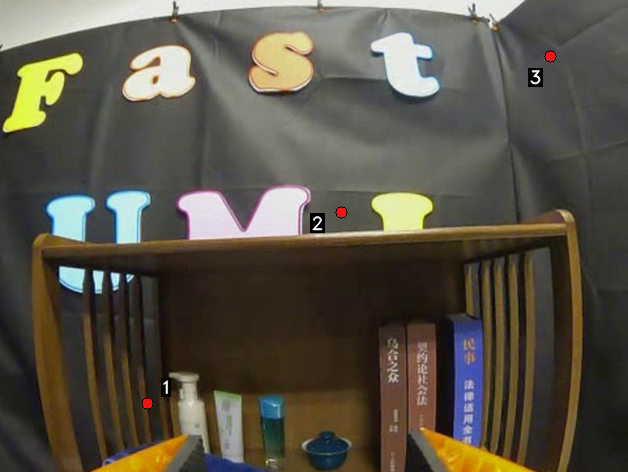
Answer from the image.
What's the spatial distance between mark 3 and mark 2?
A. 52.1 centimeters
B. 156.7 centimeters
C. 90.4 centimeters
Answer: C.
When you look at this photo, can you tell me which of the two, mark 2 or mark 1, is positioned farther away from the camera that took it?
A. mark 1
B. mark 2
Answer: B.
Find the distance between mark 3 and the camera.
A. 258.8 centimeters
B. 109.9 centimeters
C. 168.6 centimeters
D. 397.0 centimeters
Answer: B.
